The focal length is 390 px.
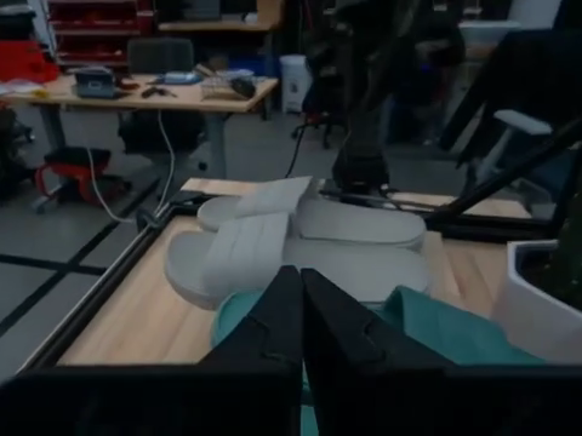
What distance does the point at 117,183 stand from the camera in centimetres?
329.1

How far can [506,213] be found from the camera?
2.713ft

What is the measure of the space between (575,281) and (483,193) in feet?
1.102

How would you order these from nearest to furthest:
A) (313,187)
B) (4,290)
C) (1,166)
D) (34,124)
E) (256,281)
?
(256,281)
(313,187)
(4,290)
(1,166)
(34,124)

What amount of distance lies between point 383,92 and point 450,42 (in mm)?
82

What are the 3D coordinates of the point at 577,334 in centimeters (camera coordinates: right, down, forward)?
(27.6, 11.3, 39.6)

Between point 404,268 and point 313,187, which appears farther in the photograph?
point 313,187

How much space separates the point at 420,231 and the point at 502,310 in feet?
0.463

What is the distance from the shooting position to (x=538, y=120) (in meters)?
2.180

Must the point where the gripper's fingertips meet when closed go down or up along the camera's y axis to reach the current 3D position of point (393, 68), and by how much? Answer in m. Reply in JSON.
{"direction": "up", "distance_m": 0.190}

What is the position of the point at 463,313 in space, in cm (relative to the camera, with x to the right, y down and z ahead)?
(12.4, 6.9, 29.2)

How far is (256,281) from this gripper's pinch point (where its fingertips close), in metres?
0.211

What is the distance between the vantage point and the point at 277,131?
442.0 cm

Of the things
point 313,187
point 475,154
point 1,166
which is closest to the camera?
point 313,187

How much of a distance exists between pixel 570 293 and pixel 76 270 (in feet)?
7.637

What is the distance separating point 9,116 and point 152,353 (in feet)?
12.206

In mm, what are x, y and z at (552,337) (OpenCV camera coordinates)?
(265, 122, 415)

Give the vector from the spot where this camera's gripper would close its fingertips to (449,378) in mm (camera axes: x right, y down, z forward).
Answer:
(12, -6, -74)

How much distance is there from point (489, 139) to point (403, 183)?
0.983 metres

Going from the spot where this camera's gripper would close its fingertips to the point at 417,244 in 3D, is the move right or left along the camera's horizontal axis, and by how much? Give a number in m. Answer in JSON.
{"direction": "right", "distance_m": 0.127}

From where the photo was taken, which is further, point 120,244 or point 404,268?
point 120,244

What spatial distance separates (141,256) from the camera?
68.7 centimetres

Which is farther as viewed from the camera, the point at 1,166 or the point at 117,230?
the point at 1,166

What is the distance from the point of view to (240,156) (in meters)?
3.682

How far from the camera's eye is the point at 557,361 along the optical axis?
0.426 metres

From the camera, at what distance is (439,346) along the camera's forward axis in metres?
0.244

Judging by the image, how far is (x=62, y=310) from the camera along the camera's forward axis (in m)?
1.858
